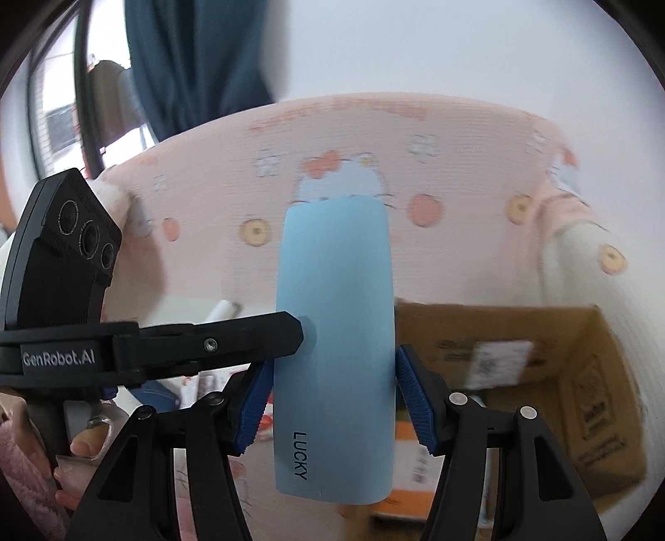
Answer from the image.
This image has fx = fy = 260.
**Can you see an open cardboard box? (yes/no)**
Yes

